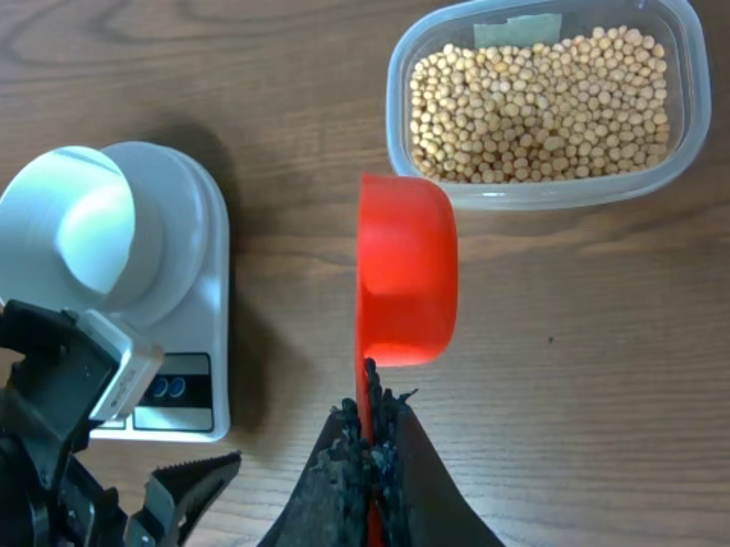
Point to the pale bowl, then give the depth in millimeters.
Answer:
[90,228], 361 millimeters

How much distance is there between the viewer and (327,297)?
13.71 inches

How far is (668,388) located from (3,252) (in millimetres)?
433

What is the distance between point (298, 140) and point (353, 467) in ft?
1.07

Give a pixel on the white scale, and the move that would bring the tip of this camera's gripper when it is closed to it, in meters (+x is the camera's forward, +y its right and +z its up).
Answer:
(203, 328), offset (0.249, -0.112, -0.005)

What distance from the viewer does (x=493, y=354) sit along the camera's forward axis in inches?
12.36

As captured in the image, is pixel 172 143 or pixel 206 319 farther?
pixel 172 143

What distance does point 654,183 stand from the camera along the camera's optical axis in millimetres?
239

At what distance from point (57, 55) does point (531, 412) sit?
1.669 ft

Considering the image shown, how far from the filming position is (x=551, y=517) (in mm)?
292

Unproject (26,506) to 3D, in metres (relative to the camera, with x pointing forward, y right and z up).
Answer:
(0.222, -0.155, -0.107)

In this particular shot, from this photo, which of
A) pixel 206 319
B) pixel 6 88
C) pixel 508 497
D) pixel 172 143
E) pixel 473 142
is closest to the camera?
pixel 473 142

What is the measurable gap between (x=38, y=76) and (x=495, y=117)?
0.43 meters

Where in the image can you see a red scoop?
(408,274)

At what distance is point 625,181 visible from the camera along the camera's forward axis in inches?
9.45

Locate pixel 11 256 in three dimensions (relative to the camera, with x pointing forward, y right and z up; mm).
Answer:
(335, -245, 12)

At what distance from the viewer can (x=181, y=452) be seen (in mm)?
360

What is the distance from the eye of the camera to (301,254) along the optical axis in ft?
1.18

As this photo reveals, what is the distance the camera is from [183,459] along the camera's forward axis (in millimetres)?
359

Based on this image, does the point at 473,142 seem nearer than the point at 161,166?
Yes
